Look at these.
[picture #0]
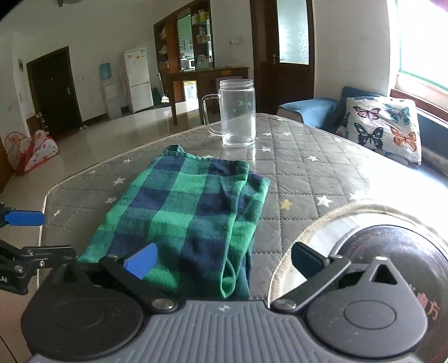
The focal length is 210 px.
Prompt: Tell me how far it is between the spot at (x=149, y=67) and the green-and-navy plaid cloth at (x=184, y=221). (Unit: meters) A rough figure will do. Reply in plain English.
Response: The green-and-navy plaid cloth at (x=184, y=221) lies at a distance from the spot at (x=149, y=67) of about 4.8 m.

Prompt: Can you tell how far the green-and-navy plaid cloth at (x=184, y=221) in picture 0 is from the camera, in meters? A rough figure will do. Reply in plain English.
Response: The green-and-navy plaid cloth at (x=184, y=221) in picture 0 is at a depth of 0.2 m.

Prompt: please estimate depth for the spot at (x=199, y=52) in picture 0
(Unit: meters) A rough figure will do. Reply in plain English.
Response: The spot at (x=199, y=52) in picture 0 is at a depth of 2.9 m.

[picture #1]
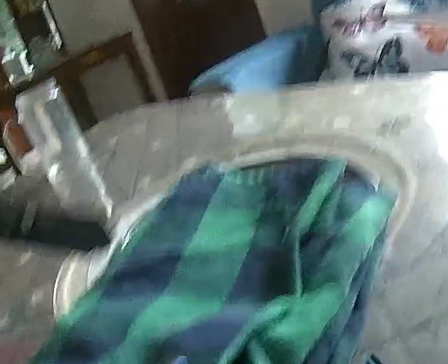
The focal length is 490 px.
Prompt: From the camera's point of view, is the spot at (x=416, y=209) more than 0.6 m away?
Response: no

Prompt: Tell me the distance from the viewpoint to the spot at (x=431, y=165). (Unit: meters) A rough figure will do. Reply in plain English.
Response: Measured from the camera, the spot at (x=431, y=165) is 0.4 m away.

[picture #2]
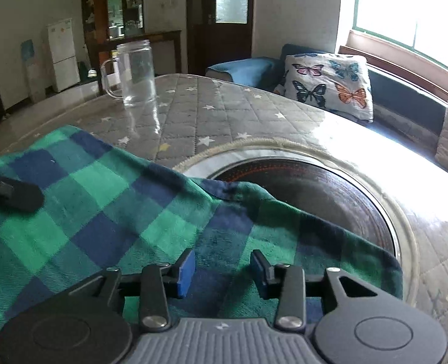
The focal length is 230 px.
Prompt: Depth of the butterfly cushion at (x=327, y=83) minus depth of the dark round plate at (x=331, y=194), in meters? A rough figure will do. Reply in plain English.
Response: The butterfly cushion at (x=327, y=83) is farther from the camera than the dark round plate at (x=331, y=194) by 1.0 m.

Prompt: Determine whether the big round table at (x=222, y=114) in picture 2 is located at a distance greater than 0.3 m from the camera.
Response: yes

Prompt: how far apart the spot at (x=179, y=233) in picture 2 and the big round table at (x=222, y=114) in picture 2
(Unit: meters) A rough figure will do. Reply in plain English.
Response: From the spot at (x=179, y=233) in picture 2 to the big round table at (x=222, y=114) in picture 2 it is 0.3 m.

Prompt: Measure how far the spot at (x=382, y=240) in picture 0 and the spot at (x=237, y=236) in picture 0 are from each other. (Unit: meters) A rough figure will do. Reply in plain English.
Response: From the spot at (x=382, y=240) in picture 0 to the spot at (x=237, y=236) in picture 0 it is 0.2 m.

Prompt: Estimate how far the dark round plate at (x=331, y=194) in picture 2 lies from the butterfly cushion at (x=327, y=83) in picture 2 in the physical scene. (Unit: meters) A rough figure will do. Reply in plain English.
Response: From the butterfly cushion at (x=327, y=83) in picture 2 to the dark round plate at (x=331, y=194) in picture 2 it is 1.3 m.

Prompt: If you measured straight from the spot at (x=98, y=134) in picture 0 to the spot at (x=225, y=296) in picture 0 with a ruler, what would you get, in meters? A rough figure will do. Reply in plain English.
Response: The estimated distance from the spot at (x=225, y=296) in picture 0 to the spot at (x=98, y=134) in picture 0 is 3.8 m.

